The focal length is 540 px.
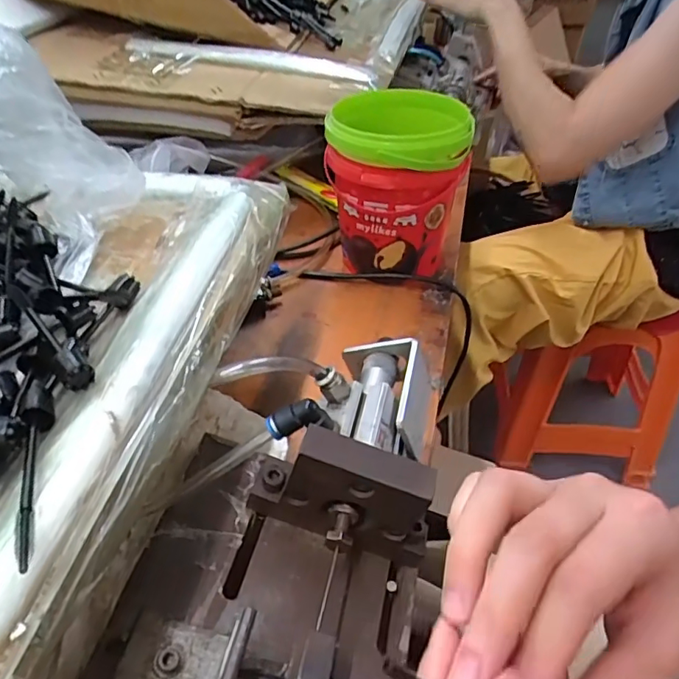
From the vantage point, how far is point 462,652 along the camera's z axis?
0.552 feet

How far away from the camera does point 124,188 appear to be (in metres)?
0.362

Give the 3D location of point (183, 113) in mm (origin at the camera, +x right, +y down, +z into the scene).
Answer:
(-193, -280, 670)

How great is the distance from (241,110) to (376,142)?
24.3 centimetres

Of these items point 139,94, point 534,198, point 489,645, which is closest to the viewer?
point 489,645

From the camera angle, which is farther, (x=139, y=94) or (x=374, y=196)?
(x=139, y=94)

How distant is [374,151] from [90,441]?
1.114 ft

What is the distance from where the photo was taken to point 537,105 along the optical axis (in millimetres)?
1021

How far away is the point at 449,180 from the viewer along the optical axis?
0.488m

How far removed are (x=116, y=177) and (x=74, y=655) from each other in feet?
0.916

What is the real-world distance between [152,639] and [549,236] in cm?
71.7

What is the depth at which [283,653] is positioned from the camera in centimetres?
26.8

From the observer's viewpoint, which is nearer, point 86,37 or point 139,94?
point 139,94

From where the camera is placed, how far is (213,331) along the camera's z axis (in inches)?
11.85

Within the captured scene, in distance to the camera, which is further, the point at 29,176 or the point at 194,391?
the point at 29,176

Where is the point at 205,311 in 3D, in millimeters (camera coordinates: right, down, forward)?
(-74, -15, 301)

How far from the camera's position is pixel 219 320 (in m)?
0.305

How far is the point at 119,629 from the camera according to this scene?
0.837ft

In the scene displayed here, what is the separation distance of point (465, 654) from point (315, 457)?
0.118 meters

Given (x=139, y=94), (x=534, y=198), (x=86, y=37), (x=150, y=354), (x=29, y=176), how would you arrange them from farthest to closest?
(x=534, y=198) > (x=86, y=37) > (x=139, y=94) > (x=29, y=176) > (x=150, y=354)

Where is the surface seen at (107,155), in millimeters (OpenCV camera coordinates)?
(-155, -123, 362)

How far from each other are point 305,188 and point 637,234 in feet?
1.586

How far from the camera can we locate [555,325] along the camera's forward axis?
2.525 ft
